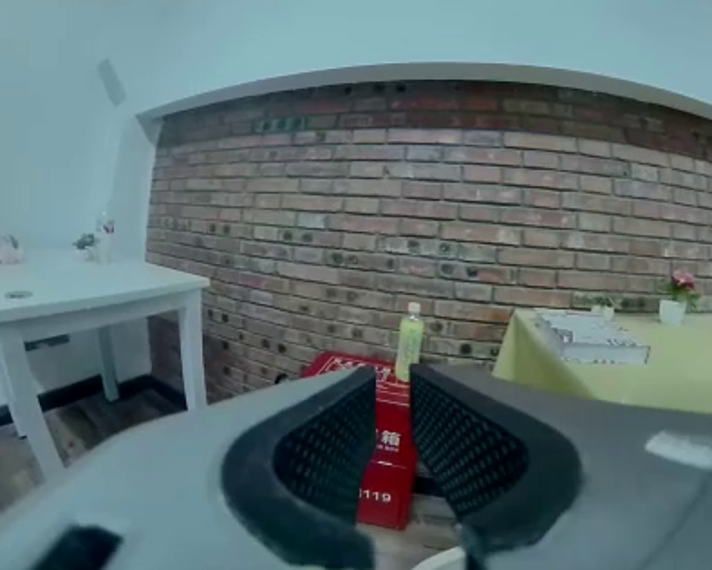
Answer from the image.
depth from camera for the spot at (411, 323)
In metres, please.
approximately 0.713 m
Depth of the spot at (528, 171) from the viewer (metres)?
approximately 0.647 m
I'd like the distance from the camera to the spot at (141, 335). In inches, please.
approximately 49.0 in
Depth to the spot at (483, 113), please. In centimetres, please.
approximately 65.7 cm
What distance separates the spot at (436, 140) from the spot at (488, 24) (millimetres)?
approximately 375 mm
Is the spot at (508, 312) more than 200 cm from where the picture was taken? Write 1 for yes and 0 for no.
0
